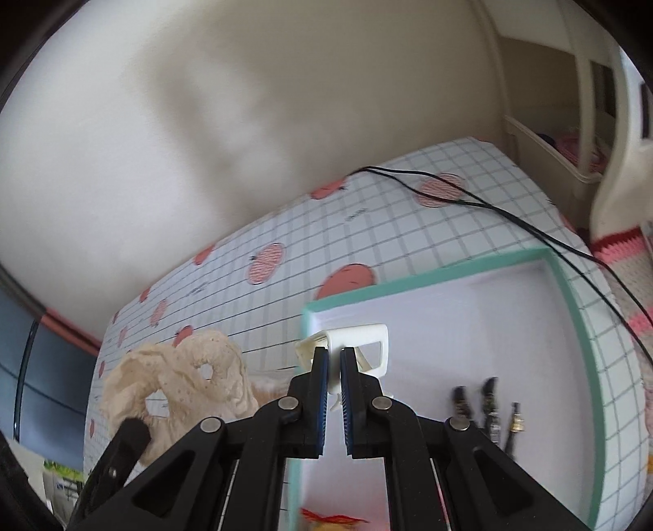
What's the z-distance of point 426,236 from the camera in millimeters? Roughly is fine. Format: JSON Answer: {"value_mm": 250}
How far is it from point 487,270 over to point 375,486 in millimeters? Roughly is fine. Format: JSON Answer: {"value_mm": 194}
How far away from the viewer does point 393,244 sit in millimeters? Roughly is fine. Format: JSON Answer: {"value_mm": 266}
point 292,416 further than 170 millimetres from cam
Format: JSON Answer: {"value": false}
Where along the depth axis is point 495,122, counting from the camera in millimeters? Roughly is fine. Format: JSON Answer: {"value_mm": 310}
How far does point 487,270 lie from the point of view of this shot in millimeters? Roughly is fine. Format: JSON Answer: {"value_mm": 180}
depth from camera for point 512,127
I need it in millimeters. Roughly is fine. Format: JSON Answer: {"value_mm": 285}
